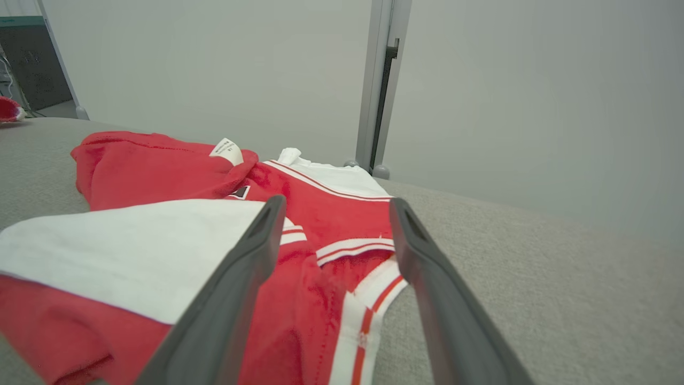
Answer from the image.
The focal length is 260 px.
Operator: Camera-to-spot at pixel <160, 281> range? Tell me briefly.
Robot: About 12.1 centimeters.
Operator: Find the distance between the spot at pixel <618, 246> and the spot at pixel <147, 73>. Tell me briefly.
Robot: Around 96.2 centimeters.
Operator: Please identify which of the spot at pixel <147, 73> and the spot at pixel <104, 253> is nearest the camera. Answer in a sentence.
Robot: The closer one is the spot at pixel <104, 253>.
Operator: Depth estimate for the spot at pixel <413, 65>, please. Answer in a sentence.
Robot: The depth is 47.9 centimeters.
